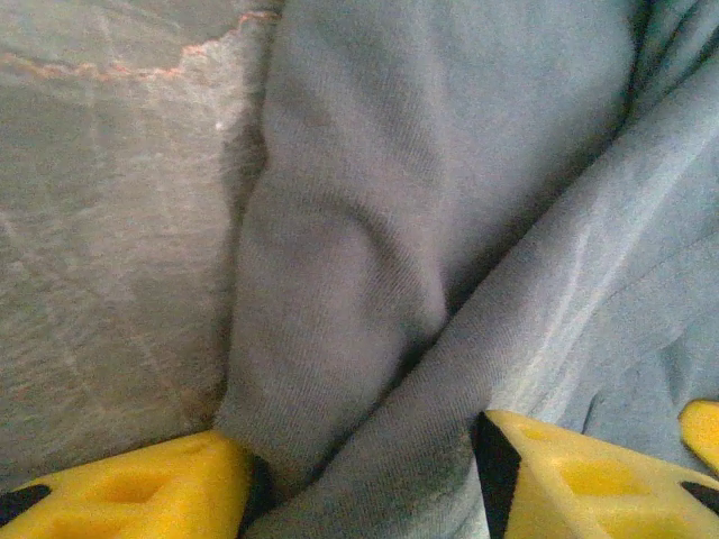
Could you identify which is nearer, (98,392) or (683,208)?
(98,392)

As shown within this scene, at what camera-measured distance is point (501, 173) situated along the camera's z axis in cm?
11.5

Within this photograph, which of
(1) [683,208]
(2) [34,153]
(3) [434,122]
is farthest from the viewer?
(1) [683,208]

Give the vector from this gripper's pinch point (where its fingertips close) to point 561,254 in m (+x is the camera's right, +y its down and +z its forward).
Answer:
(0.049, -0.039, 0.012)

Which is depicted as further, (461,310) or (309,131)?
(461,310)

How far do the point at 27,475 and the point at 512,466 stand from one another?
0.262ft

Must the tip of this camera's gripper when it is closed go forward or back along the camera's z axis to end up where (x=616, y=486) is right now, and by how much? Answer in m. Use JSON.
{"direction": "back", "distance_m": 0.026}

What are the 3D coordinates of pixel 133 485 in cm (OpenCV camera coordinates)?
(-3.6, 3.5, 7.2)

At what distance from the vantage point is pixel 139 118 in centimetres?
7.0

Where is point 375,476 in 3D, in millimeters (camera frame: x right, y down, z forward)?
(4, 38, 82)

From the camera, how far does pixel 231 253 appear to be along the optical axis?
0.276 ft

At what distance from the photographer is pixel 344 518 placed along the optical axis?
8.0 centimetres

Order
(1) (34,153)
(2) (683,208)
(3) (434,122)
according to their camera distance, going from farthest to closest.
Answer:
1. (2) (683,208)
2. (3) (434,122)
3. (1) (34,153)

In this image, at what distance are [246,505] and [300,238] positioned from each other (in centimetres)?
5.7

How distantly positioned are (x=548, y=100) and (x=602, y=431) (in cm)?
12.1

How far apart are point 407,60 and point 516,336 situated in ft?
0.200

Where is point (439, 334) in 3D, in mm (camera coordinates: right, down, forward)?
(19, 14, 98)

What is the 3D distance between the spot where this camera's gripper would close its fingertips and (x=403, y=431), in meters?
0.012

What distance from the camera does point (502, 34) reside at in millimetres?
107

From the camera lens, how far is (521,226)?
121 millimetres

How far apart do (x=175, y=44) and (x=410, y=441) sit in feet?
0.266

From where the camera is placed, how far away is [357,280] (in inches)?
3.37

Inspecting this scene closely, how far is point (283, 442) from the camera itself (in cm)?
8.1

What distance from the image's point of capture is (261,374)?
81 mm

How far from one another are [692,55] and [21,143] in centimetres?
17.0

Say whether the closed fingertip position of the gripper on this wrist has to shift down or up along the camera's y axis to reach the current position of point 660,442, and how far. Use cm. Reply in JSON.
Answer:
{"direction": "down", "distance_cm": 3.2}

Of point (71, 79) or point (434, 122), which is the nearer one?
point (71, 79)
